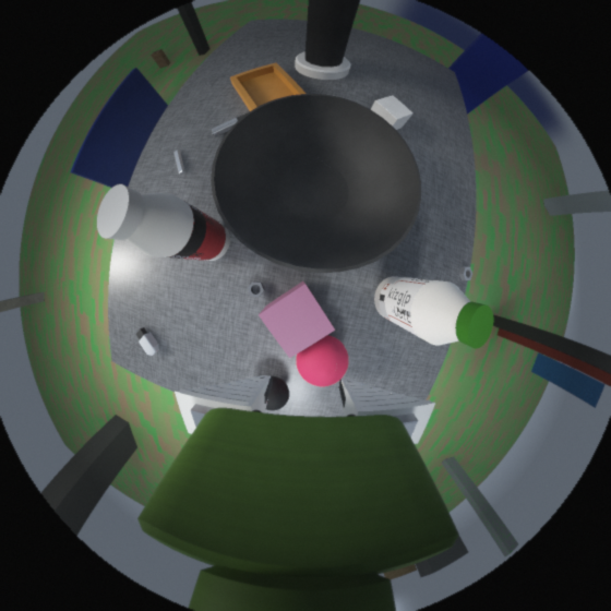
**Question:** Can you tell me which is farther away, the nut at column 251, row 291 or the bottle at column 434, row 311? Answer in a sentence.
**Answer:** Comparing the nut at column 251, row 291 with the bottle at column 434, row 311, the object at greater depth is the nut.

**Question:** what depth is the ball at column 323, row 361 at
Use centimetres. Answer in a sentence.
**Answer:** In this image, the depth of the ball at column 323, row 361 is roughly 18.4 centimetres.

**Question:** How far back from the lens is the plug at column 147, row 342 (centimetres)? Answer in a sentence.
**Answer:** From the lens, the plug at column 147, row 342 is about 21.1 centimetres away.

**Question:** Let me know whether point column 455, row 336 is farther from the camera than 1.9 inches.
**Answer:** Yes

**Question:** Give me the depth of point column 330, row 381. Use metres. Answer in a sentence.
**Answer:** Along the camera's viewing axis, point column 330, row 381 is 0.188 metres out.

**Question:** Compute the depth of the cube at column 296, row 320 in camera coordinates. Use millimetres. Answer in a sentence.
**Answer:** Looking through the camera, the cube at column 296, row 320 is about 180 millimetres away.

